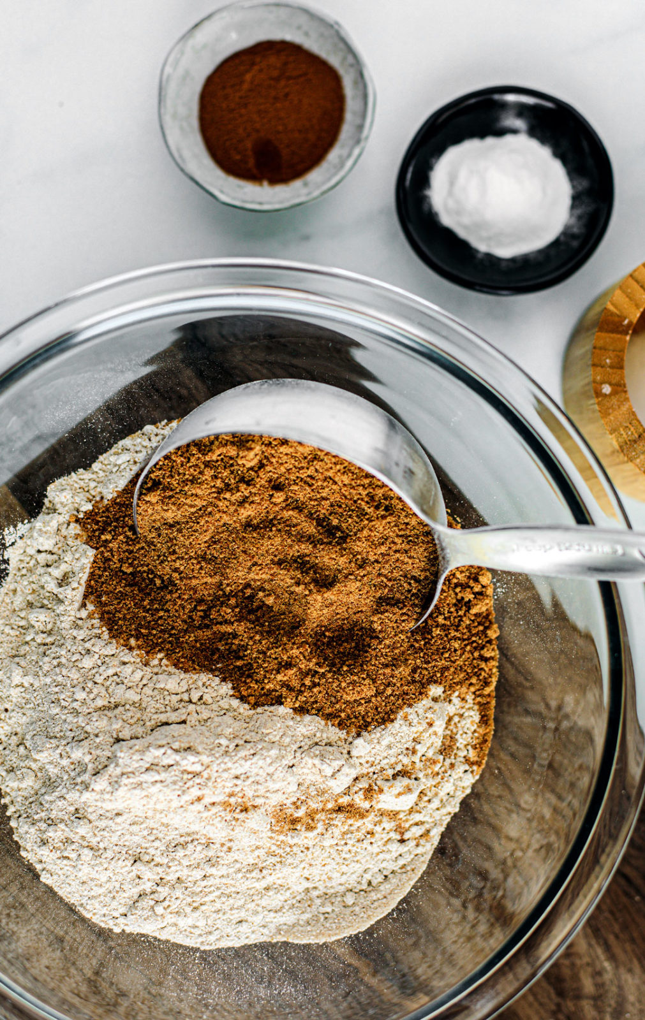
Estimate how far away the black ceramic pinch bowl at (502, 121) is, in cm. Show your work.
Edge pixels: (395, 189), (614, 189)
Physical span ≈ 7.8 cm
Span in the image = 614 - 395 = 219 px
Focal length ≈ 1680 px
Distance from the camera = focal length · physical span / span in the image = 1680 · 7.8 / 219 = 59.8 cm
